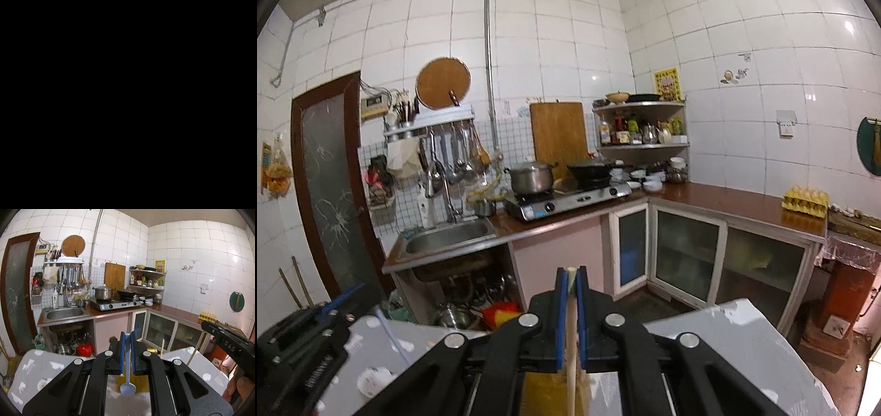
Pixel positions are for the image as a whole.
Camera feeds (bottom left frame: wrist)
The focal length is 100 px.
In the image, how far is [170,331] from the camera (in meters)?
1.331

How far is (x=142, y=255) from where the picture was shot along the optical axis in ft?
6.590

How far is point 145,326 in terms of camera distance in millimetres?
1651

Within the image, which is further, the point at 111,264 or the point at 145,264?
the point at 145,264

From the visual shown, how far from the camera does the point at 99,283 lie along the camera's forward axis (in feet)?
5.002

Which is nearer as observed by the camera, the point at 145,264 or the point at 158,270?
the point at 158,270

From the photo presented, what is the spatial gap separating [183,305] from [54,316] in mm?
2030

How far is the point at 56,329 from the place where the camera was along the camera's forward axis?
2.657ft

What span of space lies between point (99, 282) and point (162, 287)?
1.229 metres

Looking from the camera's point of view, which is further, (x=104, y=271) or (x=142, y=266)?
(x=142, y=266)

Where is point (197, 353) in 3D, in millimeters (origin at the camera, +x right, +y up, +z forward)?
(465, -287, 480)

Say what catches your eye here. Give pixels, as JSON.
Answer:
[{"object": "grey patterned table", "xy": [41, 368]}]

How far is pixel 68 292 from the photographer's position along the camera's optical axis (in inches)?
47.10

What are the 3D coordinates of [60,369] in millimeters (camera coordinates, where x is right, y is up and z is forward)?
(-294, -263, 301)

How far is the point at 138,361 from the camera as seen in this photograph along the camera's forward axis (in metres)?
0.068

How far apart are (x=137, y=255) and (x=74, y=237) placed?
136.9 cm

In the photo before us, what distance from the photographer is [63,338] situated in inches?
46.82

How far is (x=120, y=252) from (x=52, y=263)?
1200mm
